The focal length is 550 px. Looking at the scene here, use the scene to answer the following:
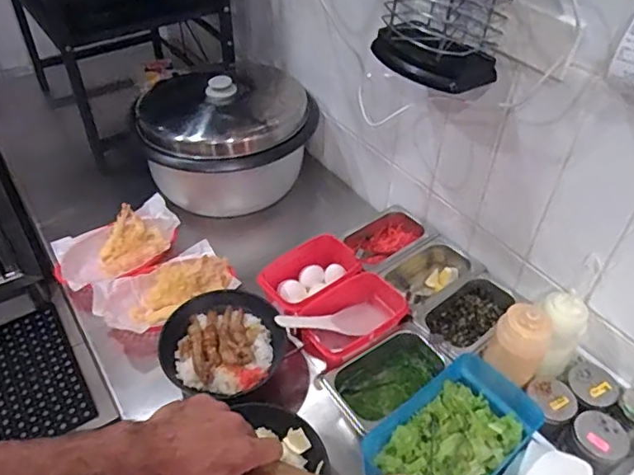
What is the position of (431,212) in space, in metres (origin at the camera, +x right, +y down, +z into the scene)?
(0.207, -0.046, 1.004)

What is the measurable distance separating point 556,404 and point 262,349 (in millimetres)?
405

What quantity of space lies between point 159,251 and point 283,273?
0.762 feet

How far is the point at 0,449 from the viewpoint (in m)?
0.438

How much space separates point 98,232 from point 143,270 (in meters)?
0.140

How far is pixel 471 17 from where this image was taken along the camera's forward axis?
715mm

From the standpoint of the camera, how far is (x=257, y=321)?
2.814 ft

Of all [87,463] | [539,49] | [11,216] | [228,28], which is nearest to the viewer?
[87,463]

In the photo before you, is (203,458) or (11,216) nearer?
(203,458)

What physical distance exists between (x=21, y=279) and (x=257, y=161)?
123.8 centimetres

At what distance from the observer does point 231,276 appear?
941 mm

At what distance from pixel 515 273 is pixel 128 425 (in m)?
0.645

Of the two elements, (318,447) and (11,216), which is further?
(11,216)

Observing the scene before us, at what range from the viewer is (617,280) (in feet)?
2.432

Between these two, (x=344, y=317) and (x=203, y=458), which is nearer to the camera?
(x=203, y=458)

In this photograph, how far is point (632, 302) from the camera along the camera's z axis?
735mm

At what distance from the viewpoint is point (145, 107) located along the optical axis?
3.817 feet

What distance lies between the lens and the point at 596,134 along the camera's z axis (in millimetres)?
675

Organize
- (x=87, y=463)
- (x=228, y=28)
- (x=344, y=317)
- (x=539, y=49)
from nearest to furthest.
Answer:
1. (x=87, y=463)
2. (x=539, y=49)
3. (x=344, y=317)
4. (x=228, y=28)

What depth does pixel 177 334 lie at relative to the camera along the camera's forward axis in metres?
0.834

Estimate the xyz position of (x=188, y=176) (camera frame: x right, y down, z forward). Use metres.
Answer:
(-0.247, -0.117, 1.039)

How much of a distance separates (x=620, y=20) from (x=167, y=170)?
74.5 centimetres

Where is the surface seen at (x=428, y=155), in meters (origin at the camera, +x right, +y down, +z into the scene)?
(0.195, -0.144, 0.961)
